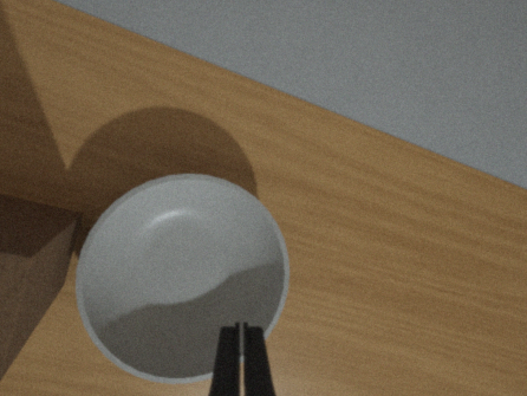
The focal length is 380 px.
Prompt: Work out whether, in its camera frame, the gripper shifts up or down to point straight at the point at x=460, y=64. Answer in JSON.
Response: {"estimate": "up"}

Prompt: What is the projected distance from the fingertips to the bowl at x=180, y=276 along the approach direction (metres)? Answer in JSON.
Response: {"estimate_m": 0.110}

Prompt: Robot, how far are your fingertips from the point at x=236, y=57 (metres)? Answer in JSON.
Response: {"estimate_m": 0.176}

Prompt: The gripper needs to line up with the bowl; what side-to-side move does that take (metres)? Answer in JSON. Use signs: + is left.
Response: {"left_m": 0.036}

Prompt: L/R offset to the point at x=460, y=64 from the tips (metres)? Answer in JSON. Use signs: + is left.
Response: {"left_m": -0.154}

